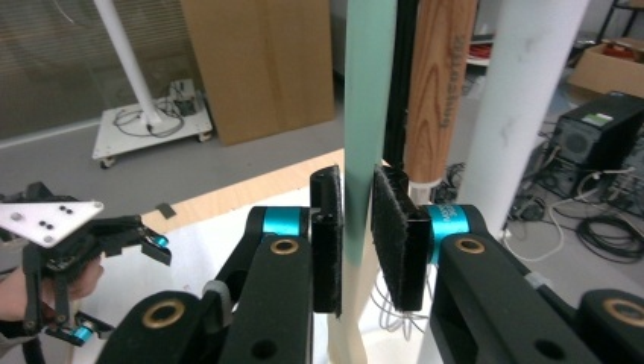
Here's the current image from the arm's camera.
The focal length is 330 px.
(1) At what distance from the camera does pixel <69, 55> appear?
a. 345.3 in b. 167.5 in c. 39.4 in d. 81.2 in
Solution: d.
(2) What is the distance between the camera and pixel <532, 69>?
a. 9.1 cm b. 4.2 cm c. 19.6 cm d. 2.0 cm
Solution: a.
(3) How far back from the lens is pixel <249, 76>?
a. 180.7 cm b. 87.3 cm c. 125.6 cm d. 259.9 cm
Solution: a.
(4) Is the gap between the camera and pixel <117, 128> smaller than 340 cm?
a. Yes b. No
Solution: a.
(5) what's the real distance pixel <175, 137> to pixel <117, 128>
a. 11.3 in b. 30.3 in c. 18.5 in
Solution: c.
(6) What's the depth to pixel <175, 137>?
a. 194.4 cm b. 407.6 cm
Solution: a.
